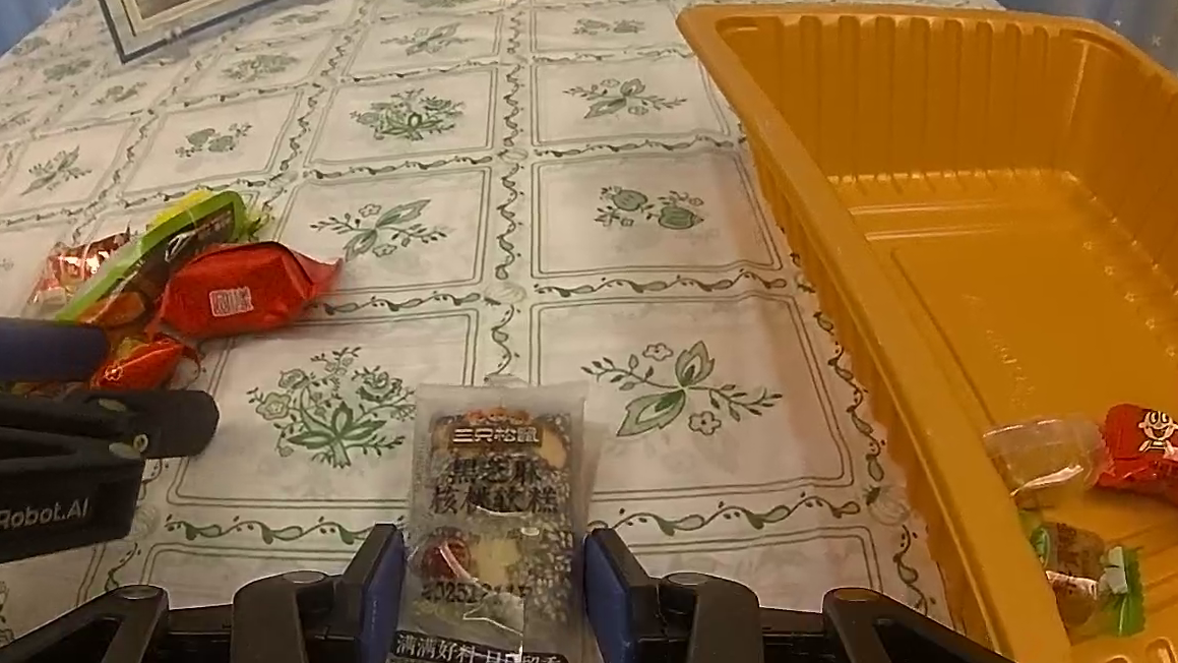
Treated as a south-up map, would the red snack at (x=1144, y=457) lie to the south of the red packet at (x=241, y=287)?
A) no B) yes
A
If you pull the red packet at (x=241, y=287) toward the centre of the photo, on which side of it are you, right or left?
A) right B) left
A
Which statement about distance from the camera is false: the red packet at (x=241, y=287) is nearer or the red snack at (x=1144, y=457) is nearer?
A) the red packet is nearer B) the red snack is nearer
A
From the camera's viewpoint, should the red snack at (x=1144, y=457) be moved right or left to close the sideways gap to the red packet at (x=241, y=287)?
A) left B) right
A
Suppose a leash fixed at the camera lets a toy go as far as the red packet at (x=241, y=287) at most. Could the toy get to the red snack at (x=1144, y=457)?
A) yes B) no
A
